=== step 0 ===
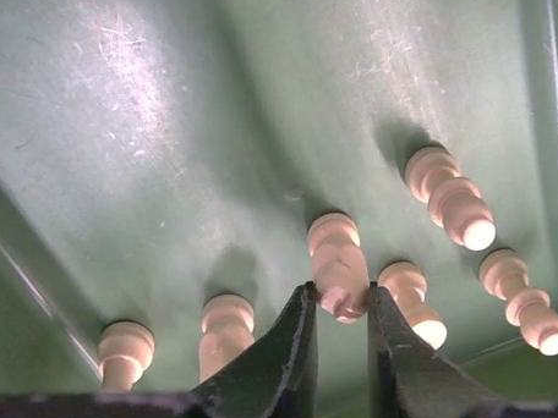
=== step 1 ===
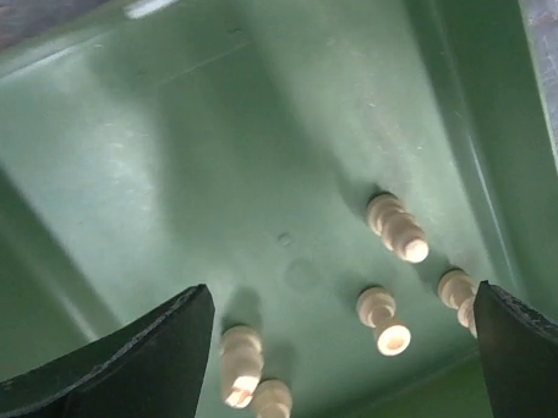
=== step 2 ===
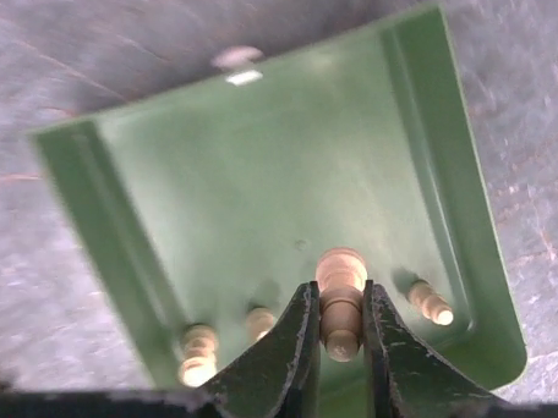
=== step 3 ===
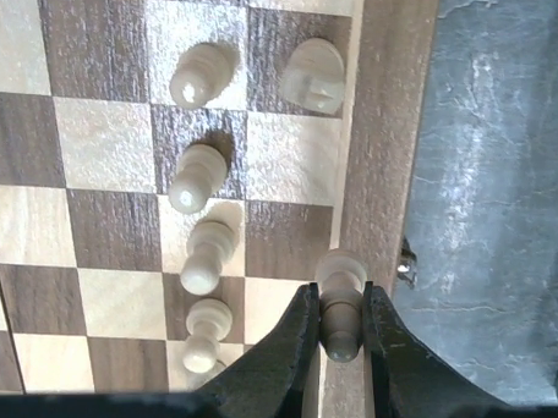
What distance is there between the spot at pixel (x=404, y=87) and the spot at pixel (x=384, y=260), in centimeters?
approx. 6.3 cm
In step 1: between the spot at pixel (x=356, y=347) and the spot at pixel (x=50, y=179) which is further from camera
the spot at pixel (x=356, y=347)
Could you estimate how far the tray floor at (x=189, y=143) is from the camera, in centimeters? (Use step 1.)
approx. 20.2 cm
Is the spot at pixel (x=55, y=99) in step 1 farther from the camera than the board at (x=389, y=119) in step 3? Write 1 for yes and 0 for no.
1
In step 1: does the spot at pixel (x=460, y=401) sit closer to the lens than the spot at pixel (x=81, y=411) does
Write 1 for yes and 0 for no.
0
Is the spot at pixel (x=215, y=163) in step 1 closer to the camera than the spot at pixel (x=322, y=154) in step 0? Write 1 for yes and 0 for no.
0
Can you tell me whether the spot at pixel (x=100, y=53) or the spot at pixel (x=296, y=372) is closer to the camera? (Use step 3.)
the spot at pixel (x=296, y=372)
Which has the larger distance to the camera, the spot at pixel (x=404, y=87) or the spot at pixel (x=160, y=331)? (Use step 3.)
the spot at pixel (x=160, y=331)
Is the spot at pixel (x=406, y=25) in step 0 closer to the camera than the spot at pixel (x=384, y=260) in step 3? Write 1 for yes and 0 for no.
1
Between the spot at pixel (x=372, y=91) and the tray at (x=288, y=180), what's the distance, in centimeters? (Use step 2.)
approx. 6.9 cm
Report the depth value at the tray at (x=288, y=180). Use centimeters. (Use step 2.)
approx. 29.7 cm
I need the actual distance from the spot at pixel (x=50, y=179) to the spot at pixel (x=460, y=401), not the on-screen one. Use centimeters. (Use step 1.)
approx. 18.9 cm
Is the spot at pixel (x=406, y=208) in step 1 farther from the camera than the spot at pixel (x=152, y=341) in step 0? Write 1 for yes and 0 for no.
1
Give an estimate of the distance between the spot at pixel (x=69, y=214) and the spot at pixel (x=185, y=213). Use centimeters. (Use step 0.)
approx. 3.3 cm
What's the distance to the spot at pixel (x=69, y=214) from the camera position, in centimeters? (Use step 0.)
approx. 16.3 cm
